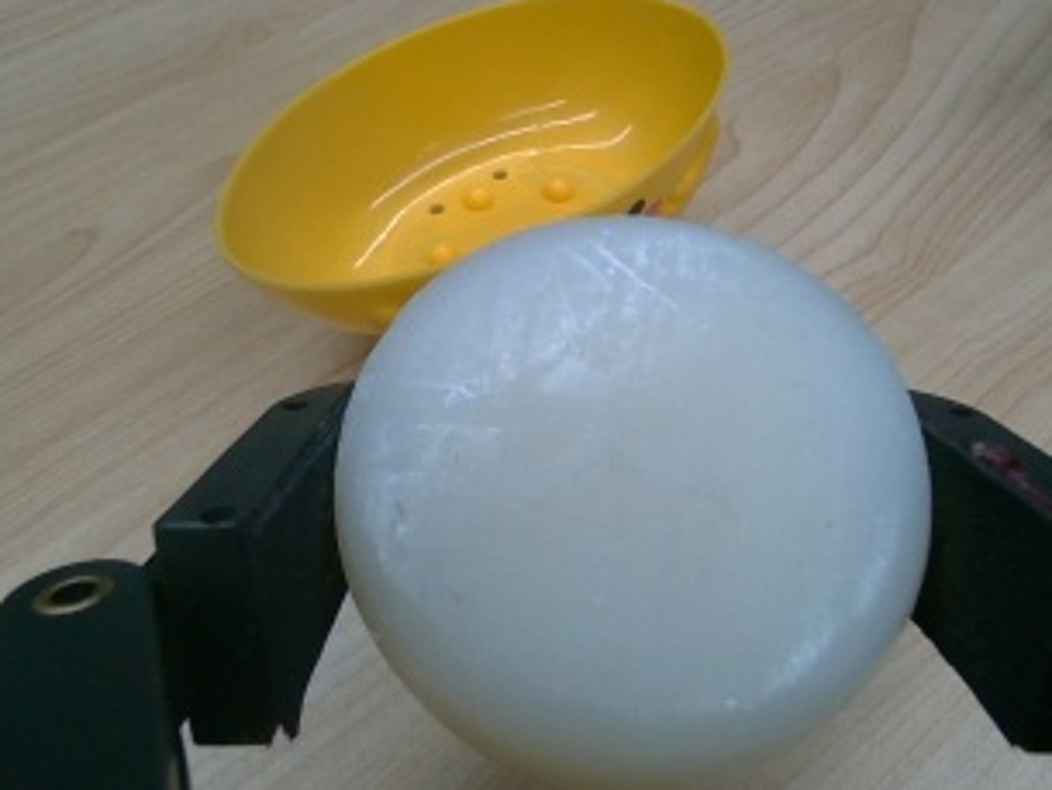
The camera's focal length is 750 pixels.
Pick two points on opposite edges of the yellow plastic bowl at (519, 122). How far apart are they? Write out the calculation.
Actual span ≈ 12.4 cm
Opposite edges: (224, 250), (721, 52)
Span in pixels = √((721 - 224)² + (250 - 52)²) = 535 px
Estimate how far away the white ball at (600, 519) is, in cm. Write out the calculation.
Actual span ≈ 6.1 cm
Opposite edges: (395, 664), (866, 332)
Span in pixels = √((866 - 395)² + (664 - 332)²) = 576 px
Distance from the camera = focal length · actual span / span in pixels = 750 · 6.1 / 576 = 7.9 cm
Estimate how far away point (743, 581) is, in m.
0.071
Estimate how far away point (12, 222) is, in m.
0.232
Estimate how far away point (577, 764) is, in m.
0.069
